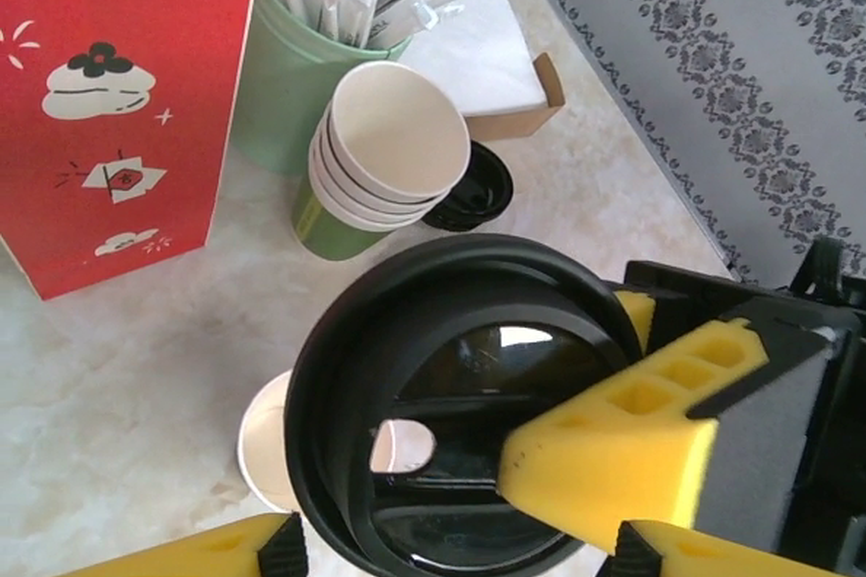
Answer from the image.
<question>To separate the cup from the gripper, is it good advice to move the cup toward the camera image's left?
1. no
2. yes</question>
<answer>2</answer>
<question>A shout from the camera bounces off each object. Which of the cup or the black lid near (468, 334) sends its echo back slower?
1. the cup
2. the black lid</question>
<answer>1</answer>
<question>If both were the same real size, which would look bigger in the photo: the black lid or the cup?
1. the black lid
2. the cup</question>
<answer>1</answer>
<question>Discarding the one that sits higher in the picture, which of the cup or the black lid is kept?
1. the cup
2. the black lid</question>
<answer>2</answer>
